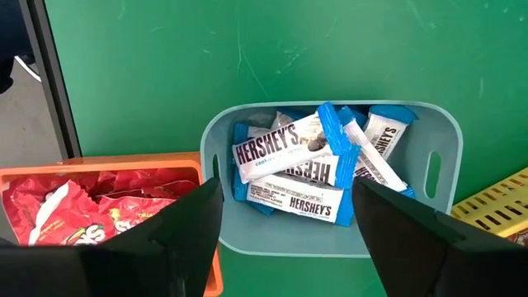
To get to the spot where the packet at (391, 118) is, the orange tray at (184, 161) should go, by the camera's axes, 14 centimeters right, 3 centimeters up and 1 centimeter forward.
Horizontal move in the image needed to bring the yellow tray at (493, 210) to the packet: left.
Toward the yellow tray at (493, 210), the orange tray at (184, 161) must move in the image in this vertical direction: down.
